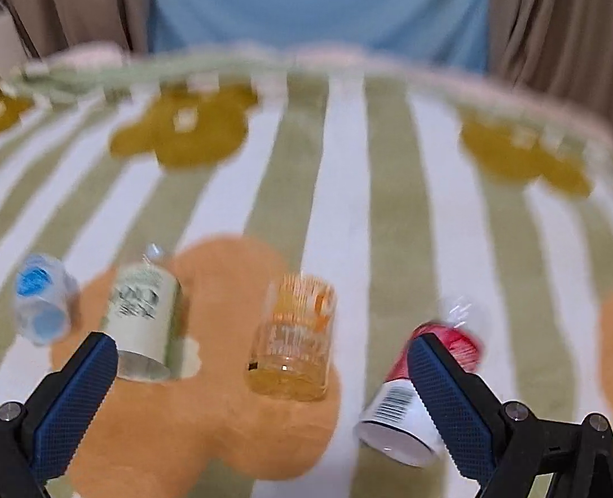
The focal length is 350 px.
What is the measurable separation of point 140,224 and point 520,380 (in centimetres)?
43.5

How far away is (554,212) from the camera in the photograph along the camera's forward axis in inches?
14.11

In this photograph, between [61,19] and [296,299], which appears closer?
[296,299]

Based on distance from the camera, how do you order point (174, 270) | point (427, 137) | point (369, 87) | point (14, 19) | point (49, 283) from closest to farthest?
point (49, 283) < point (174, 270) < point (427, 137) < point (369, 87) < point (14, 19)

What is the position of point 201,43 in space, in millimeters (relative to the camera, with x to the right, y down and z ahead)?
(-320, -665, 942)

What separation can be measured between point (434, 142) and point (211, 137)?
32.6 cm

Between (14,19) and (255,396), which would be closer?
(255,396)

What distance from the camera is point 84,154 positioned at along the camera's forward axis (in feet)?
1.53

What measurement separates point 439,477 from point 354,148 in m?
0.40

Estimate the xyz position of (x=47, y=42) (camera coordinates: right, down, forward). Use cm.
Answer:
(-80.8, -67.3, 73.1)

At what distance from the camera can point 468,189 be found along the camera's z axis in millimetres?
392

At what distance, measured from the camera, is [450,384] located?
0.09 meters

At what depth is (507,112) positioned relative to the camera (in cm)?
54.1

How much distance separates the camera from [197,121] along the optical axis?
0.52m

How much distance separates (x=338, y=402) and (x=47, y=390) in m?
0.22

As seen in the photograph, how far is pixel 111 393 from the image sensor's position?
0.24 metres

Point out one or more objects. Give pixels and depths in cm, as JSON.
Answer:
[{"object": "orange cup", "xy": [292, 337], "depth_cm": 23.0}, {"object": "blue cup", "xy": [44, 300], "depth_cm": 24.3}, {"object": "big orange flower", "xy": [202, 394], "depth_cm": 24.9}, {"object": "green cup", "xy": [146, 317], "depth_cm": 24.2}, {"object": "red cup", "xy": [398, 413], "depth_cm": 19.1}]

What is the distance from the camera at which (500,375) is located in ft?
0.84
